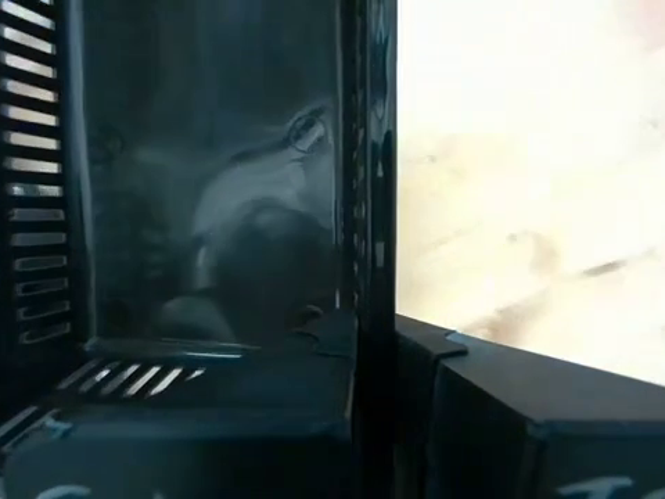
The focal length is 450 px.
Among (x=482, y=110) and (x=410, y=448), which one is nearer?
(x=410, y=448)

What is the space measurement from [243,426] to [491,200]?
243 millimetres

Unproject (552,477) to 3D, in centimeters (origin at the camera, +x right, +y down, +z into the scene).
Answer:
(1.8, 1.9, 3.7)

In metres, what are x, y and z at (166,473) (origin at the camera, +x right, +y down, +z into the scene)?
(-0.014, 0.018, 0.036)

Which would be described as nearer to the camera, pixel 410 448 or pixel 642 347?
pixel 410 448

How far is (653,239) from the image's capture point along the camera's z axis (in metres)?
0.260

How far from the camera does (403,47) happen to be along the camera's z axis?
0.247 meters

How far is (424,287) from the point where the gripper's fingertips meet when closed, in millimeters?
155

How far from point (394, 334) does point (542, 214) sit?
0.207 m

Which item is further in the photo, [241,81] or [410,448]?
[241,81]

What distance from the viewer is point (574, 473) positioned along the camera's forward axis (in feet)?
0.122

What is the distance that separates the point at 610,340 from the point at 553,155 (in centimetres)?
11.1

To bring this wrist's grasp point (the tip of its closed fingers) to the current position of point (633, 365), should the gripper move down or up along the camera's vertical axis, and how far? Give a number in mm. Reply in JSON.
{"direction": "down", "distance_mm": 47}

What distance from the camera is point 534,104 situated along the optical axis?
9.91 inches

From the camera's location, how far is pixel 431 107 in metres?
0.250

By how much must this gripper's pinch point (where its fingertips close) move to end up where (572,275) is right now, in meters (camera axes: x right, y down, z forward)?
(0.132, -0.005, 0.150)

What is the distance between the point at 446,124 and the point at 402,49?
0.155 feet

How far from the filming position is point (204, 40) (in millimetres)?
242

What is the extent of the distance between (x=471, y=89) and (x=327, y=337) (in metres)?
0.206

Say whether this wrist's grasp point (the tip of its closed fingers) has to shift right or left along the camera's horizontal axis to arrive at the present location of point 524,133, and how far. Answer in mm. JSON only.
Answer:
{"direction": "right", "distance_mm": 101}

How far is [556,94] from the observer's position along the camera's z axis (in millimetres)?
252

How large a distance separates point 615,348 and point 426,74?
0.625 feet

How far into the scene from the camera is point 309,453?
0.036 meters

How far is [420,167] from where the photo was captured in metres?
0.252

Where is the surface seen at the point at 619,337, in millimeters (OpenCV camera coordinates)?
(165, 51, 264)
